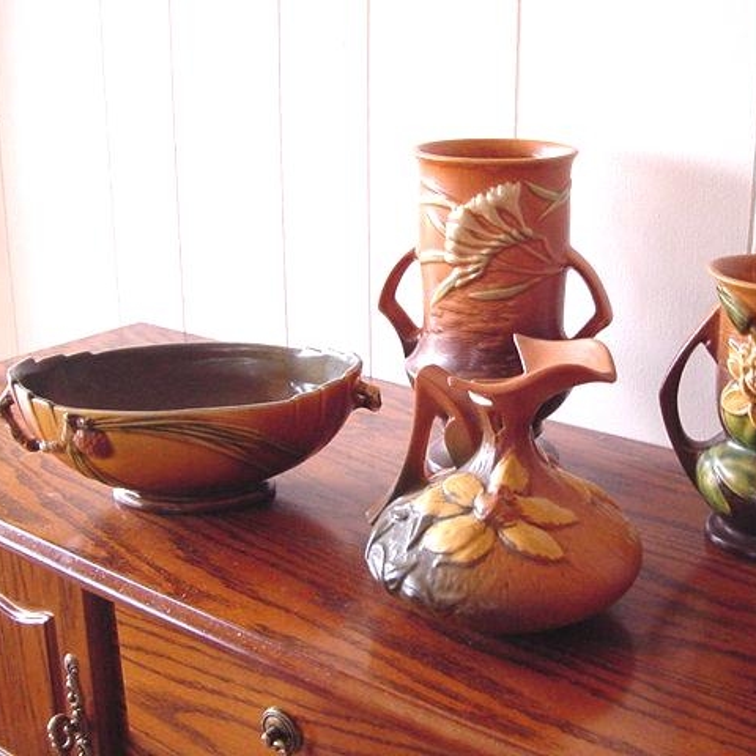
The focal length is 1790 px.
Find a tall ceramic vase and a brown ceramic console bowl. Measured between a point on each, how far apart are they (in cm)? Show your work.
Tall ceramic vase: pixel (490, 255), depth: about 132.8 cm
Brown ceramic console bowl: pixel (185, 418), depth: about 129.2 cm
Offset in the image plane: about 25.1 cm
Depth offset = 132.8 - 129.2 = 3.6 cm
Straight-line distance = sqrt(offset in the image plane^2 + depth offset^2) = sqrt(25.1^2 + 3.6^2) = 25.4 cm
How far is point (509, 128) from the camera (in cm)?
157.2
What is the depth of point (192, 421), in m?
1.295
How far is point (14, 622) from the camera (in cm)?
137.2
